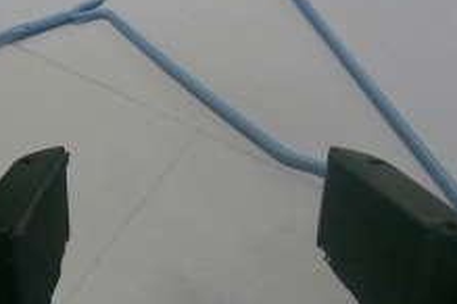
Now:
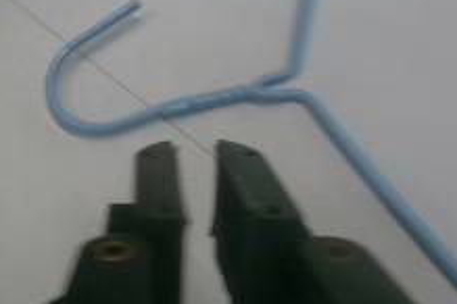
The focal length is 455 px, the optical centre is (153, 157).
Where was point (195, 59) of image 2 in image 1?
[33, 4]
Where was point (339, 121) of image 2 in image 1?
[131, 24]
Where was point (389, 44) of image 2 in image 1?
out of view
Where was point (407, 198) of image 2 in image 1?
[175, 58]
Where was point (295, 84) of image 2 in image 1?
[102, 6]
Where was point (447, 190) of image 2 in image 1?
[200, 49]
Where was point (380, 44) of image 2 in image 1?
out of view
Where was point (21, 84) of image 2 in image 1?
out of view
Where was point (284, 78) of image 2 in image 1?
[95, 4]
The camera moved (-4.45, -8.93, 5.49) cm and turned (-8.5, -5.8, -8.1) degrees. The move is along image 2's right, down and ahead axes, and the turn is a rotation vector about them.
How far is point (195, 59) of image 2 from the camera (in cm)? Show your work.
Same point in image 1: (33, 4)
Lens distortion: small
With the camera's turn undone = (33, 4) rotated by (8.5, 5.8, 8.1) degrees = (103, -85)
Parallax in y = -85 − 59 = -144 px
Pixels from centre = -85 − 157 = -242 px
Depth = (focal length × move down − pixels from centre × move ahead) ÷ parallax = (455 × (-8.93) − (-242) × 5.49) ÷ (-144) = (-4063.15 − (-1328.58)) ÷ (-144) = -2734.57 ÷ (-144) = 19.0 cm
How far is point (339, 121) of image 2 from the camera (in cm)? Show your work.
Same point in image 1: (131, 24)
Lens distortion: small
With the camera's turn undone = (131, 24) rotated by (8.5, 5.8, 8.1) degrees = (202, -52)
Parallax in y = -52 − 121 = -173 px
Pixels from centre = -52 − 157 = -209 px
Depth = (focal length × move down − pixels from centre × move ahead) ÷ parallax = (455 × (-8.93) − (-209) × 5.49) ÷ (-173) = (-4063.15 − (-1147.41)) ÷ (-173) = -2915.74 ÷ (-173) = 16.9 cm
